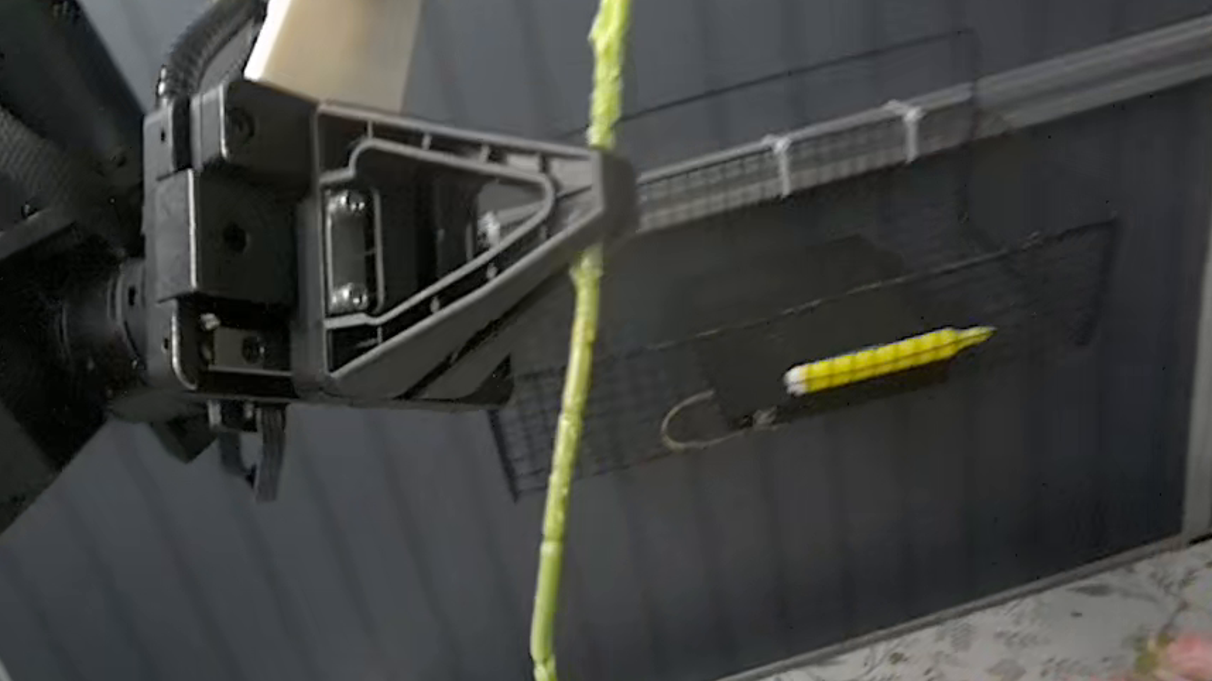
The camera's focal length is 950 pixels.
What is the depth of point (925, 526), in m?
0.81
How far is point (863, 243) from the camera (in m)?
0.67
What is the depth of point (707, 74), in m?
0.62
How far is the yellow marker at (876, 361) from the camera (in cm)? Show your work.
Physical size ~ 13.1 cm
Edges: (784, 385), (993, 331)
Size in the image = sqrt((993 - 784)**2 + (385 - 331)**2) = 216 px
Distance from the camera = focal length * physical size / size in the image = 950 * 13.1 / 216 = 57.6 cm
